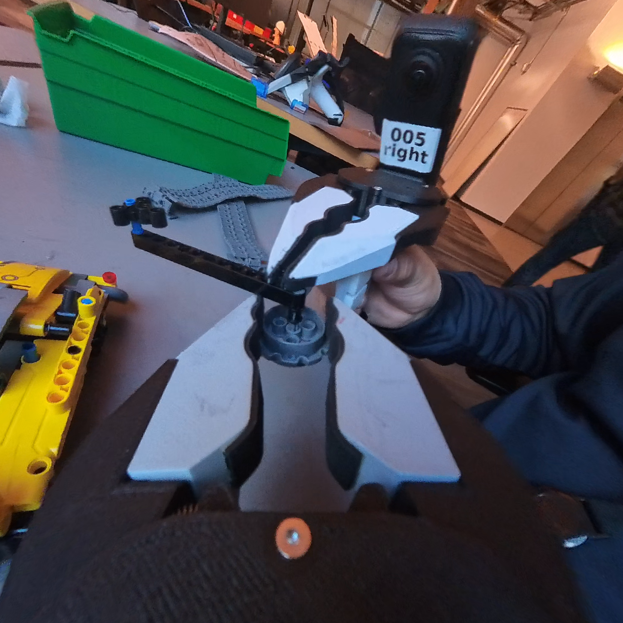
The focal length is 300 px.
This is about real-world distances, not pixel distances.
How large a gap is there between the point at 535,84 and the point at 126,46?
6205 mm

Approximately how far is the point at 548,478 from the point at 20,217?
42.5cm

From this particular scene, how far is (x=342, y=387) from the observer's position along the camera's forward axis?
83 millimetres

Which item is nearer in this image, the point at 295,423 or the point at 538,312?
the point at 295,423

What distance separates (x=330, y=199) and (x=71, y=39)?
0.350 metres

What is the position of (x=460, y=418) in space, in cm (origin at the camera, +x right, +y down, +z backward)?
(3.7, 2.7, -7.6)

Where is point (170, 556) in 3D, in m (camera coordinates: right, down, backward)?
(-0.022, 0.039, -0.044)

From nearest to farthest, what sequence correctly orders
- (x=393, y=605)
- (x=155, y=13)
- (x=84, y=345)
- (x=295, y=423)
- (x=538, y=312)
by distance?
(x=393, y=605)
(x=84, y=345)
(x=295, y=423)
(x=538, y=312)
(x=155, y=13)

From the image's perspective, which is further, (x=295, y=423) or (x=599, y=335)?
(x=599, y=335)

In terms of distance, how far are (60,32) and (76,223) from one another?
1.053ft

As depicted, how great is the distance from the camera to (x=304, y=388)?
0.222 metres

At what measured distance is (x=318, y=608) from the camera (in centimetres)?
4.0

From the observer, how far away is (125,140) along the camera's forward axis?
38.5cm

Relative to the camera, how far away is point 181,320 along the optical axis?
22.2cm

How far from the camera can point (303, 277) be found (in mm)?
133

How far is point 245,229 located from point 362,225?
0.719 feet

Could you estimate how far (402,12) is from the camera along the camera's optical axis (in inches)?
209.68

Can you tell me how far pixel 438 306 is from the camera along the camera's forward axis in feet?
0.944

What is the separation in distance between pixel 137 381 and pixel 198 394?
121mm

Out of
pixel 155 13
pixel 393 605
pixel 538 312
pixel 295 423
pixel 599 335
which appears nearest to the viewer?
pixel 393 605

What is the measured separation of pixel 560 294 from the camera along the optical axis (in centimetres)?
34.8

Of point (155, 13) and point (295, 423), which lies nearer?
point (295, 423)

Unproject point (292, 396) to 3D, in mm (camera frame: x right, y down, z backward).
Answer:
(-14, 61, -213)
